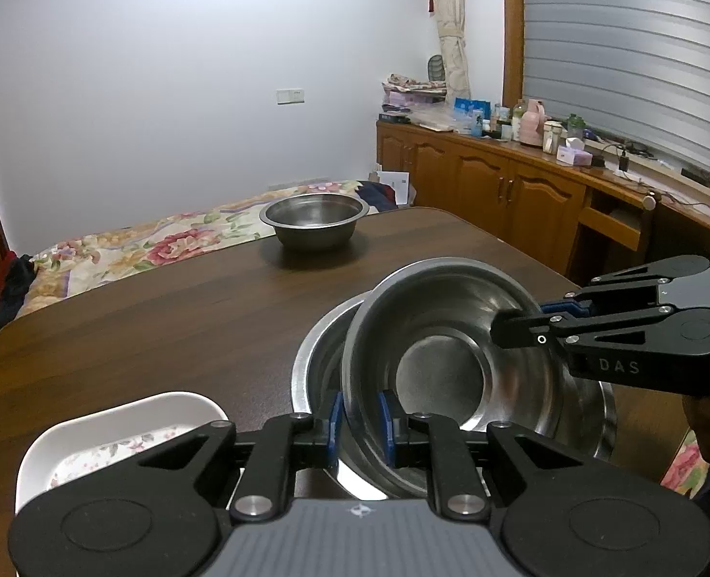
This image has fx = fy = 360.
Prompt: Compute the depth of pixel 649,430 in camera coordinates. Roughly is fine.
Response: Depth: 0.2 m.

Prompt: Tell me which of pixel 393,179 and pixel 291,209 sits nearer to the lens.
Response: Pixel 291,209, I think.

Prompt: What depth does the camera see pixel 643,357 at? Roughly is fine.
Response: 0.1 m.

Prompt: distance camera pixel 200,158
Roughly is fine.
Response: The depth is 1.9 m.

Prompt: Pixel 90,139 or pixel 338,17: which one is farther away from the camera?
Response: The more distant is pixel 338,17.

